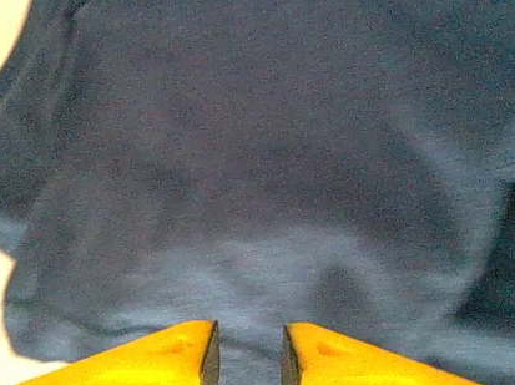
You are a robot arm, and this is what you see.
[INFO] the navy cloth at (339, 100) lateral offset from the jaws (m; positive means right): +0.026
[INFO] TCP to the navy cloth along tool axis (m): 0.072
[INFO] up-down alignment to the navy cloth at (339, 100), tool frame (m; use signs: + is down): -0.025
